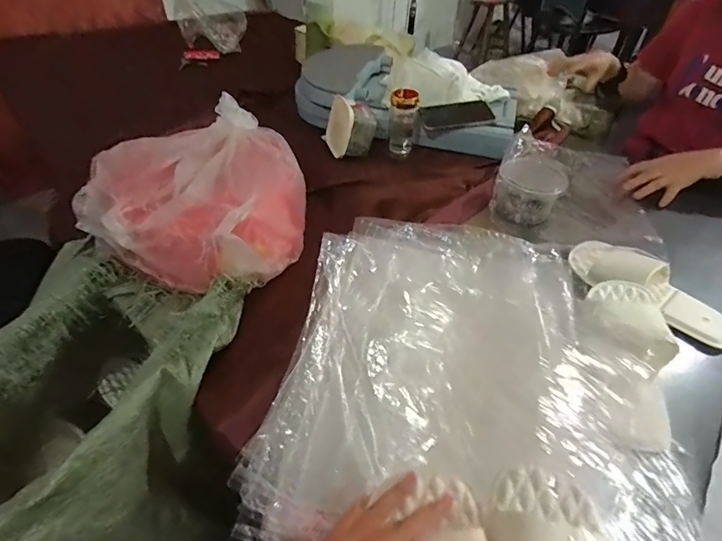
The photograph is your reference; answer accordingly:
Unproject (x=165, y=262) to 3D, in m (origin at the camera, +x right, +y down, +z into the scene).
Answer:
(-0.242, -0.010, 0.529)

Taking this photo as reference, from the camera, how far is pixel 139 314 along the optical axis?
57.1 centimetres

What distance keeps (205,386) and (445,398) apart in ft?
0.906

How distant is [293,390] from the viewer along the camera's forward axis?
0.465 metres

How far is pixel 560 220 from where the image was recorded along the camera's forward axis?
0.738 metres

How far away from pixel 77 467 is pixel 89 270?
0.276 meters

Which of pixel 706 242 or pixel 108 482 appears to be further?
pixel 706 242

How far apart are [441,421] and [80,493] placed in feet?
1.271

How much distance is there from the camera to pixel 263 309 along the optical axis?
567 millimetres

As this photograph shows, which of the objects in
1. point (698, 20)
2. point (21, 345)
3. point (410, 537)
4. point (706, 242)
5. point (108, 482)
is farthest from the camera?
point (698, 20)

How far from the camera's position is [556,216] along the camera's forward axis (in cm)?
74.1

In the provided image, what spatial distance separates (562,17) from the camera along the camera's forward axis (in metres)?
2.311

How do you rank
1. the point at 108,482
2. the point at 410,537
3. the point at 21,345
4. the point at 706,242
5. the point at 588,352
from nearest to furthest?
the point at 410,537
the point at 108,482
the point at 588,352
the point at 21,345
the point at 706,242

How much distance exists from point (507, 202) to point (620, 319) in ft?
0.891

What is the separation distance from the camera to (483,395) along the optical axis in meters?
0.477

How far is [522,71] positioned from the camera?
3.767 feet

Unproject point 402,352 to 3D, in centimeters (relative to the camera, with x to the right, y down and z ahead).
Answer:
(4.9, 9.7, 50.2)

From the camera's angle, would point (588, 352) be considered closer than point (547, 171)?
Yes

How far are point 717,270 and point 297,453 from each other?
697 mm

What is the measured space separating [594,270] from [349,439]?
444 millimetres

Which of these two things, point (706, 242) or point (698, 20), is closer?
point (706, 242)

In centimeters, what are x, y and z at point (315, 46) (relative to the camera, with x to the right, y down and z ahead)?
(-11.2, -54.8, 104.3)

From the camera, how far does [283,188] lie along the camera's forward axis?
57.7cm
